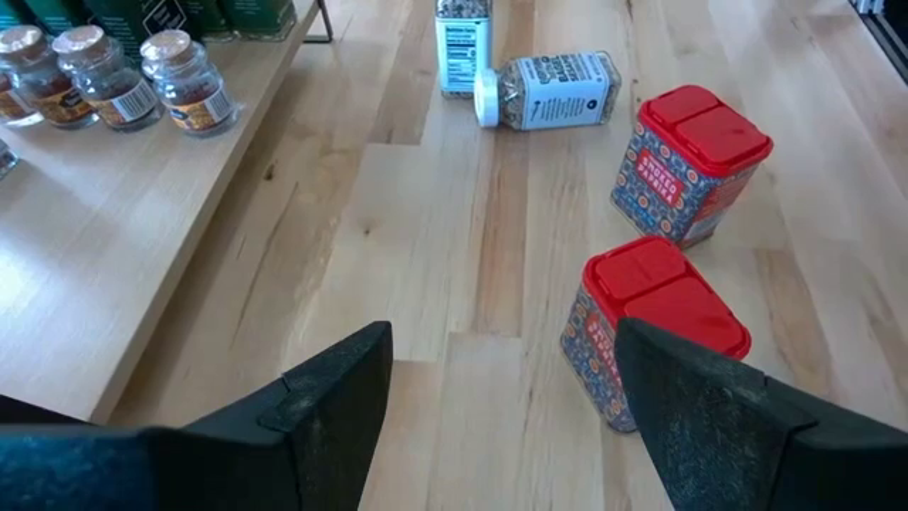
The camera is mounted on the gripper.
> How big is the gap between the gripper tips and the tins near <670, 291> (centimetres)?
12.2
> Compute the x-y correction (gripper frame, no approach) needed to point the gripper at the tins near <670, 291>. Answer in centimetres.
right 8.2 / down 2.5
